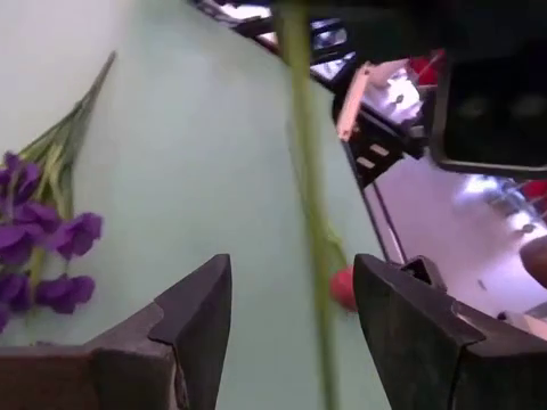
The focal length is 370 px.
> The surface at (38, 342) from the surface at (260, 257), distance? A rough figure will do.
19 cm
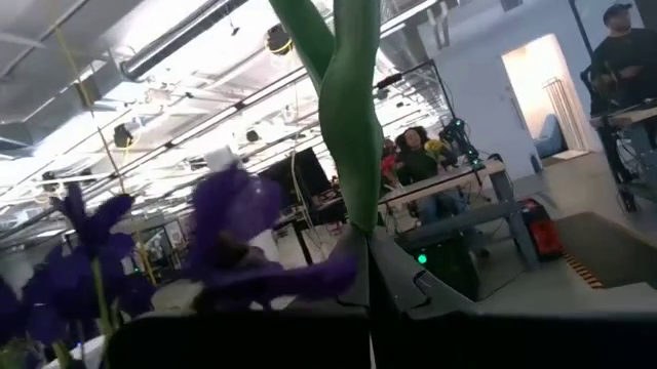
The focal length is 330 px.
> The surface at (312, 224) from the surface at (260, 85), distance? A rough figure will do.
229 cm
